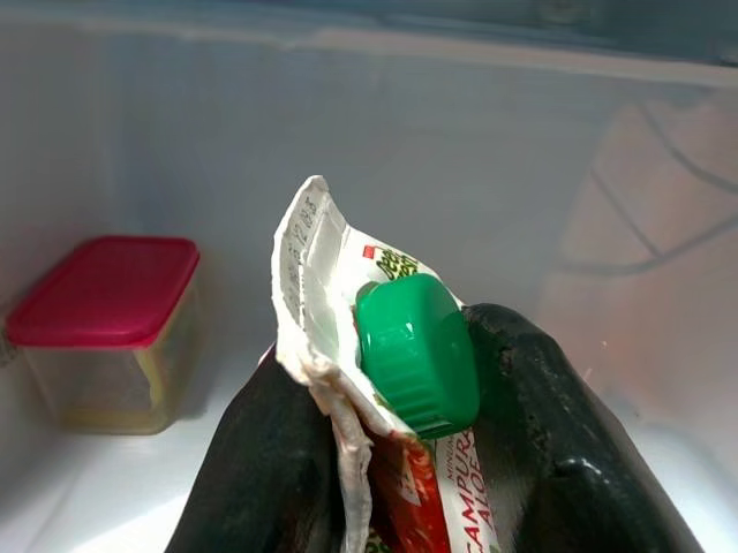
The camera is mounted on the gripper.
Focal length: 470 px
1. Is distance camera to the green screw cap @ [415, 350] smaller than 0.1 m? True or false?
true
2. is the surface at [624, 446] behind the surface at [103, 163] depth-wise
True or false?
false
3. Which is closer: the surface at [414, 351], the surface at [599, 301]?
surface at [414, 351]
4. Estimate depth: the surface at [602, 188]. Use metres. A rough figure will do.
0.26
